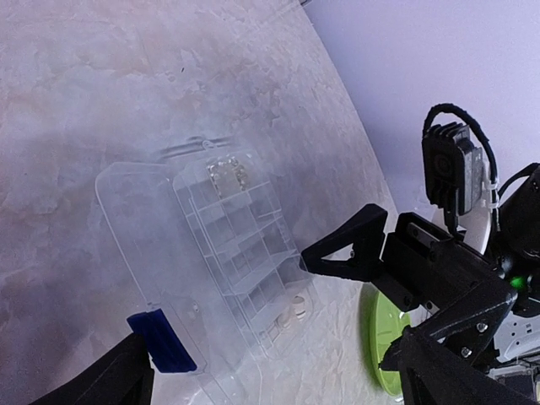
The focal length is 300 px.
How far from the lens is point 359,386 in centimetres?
25.7

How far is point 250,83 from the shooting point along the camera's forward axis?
261 mm

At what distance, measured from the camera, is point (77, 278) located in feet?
0.35

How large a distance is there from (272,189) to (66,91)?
0.16 m

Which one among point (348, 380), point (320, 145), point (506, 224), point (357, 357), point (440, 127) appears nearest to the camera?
point (440, 127)

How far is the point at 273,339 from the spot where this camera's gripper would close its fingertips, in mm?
102

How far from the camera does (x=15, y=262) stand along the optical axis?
0.09 m

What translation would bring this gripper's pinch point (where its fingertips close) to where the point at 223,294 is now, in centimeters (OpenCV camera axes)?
(-2.9, 0.2, 7.3)

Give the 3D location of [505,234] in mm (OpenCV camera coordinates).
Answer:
(194, 26, 192)

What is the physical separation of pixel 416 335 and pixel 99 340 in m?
0.12

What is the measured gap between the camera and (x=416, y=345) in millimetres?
81

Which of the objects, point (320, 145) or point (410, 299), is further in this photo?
point (320, 145)

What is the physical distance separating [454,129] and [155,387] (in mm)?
210

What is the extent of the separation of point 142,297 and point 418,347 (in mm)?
118

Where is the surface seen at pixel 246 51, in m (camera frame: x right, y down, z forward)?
(-0.024, -0.153, 0.276)

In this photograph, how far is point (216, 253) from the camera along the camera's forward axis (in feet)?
0.57

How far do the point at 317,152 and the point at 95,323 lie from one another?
27.9 centimetres

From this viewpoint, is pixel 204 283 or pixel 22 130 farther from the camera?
pixel 204 283

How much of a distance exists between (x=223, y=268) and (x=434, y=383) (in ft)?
0.43

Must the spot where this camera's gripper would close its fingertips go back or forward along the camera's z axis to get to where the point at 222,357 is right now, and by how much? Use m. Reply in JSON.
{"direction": "forward", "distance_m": 0.057}

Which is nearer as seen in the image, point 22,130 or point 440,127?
point 22,130

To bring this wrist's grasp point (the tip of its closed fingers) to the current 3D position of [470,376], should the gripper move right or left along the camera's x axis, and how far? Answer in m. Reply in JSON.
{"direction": "right", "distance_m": 0.050}

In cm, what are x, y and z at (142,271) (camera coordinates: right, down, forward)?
(-6.2, 3.3, 13.2)

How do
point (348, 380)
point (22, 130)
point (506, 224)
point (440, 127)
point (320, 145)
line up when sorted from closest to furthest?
point (22, 130) → point (440, 127) → point (506, 224) → point (348, 380) → point (320, 145)

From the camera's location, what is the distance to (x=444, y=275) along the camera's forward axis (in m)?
0.17

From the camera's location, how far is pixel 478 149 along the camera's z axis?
0.14 meters

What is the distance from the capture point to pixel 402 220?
0.23 meters
